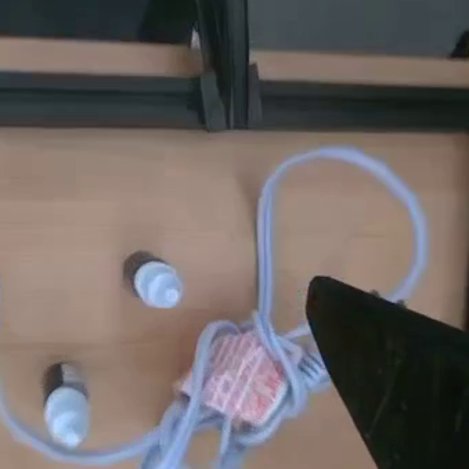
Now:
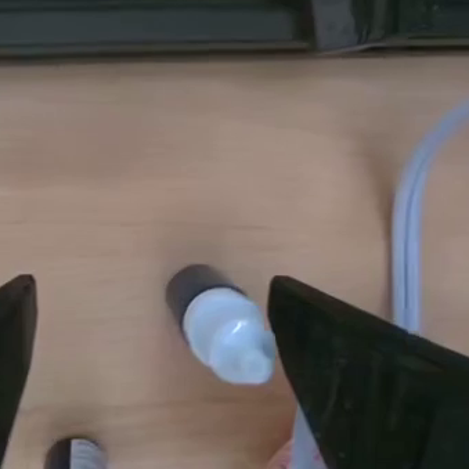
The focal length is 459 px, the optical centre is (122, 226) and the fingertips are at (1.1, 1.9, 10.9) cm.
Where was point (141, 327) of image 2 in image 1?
[107, 290]
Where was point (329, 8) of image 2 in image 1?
[213, 109]
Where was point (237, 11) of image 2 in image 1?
[163, 106]
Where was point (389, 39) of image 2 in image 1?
[248, 126]
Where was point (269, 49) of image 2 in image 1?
[181, 126]
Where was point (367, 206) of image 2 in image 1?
[243, 218]
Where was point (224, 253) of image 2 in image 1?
[158, 244]
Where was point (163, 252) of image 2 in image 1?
[121, 243]
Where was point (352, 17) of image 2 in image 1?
[225, 114]
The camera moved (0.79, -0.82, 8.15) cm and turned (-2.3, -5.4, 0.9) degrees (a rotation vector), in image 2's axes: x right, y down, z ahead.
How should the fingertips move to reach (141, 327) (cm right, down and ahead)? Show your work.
In image 1: (107, 290)
Lens distortion: small
Corrected for the turn = (107, 290) rotated by (2.3, 5.4, -0.9) degrees = (151, 271)
Parallax in y = 271 − 327 = -56 px
Pixels from centre = 271 − 226 = 45 px
Depth = (focal length × move down − pixels from centre × move ahead) ÷ parallax = (459 × (-0.82) − 45 × 8.15) ÷ (-56) = (-376.38 − 366.75) ÷ (-56) = -743.13 ÷ (-56) = 13.3 cm
Right of the camera = (x − centre x) × depth ÷ focal length = (141 − 122) × 13.3 ÷ 459 = 0.6 cm
Down from the camera = (y − centre y) × depth ÷ focal length = (327 − 226) × 13.3 ÷ 459 = 2.9 cm
From the fingertips = (right, down, depth) − fingertips = (0.6, 2.9, 13.3) − (1.1, 1.9, 10.9) = (-0.5, 1.0, 2.4) cm
Would the fingertips close on that exact spot? no
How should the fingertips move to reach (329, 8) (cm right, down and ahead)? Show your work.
In image 1: (213, 109)
Lens distortion: small
Corrected for the turn = (213, 109) rotated by (2.3, 5.4, -0.9) degrees = (258, 84)
Parallax in y = 84 − 8 = 76 px
Pixels from centre = 84 − 226 = -142 px
Depth = (focal length × move down − pixels from centre × move ahead) ÷ parallax = (459 × (-0.82) − (-142) × 8.15) ÷ 76 = (-376.38 − (-1157.3)) ÷ 76 = 780.92 ÷ 76 = 10.3 cm
Right of the camera = (x − centre x) × depth ÷ focal length = (329 − 122) × 10.3 ÷ 459 = 4.6 cm
Down from the camera = (y − centre y) × depth ÷ focal length = (8 − 226) × 10.3 ÷ 459 = -4.9 cm
From the fingertips = (right, down, depth) − fingertips = (4.6, -4.9, 10.3) − (1.1, 1.9, 10.9) = (3.5, -6.8, -0.6) cm
Would the fingertips close on that exact spot? no
